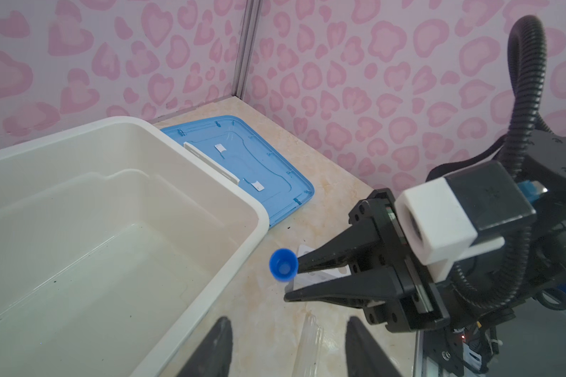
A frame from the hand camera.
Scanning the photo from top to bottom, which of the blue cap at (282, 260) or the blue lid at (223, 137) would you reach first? the blue lid
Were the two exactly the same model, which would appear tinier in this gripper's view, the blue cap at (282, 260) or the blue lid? the blue lid
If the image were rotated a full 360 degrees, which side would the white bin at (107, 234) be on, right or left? left
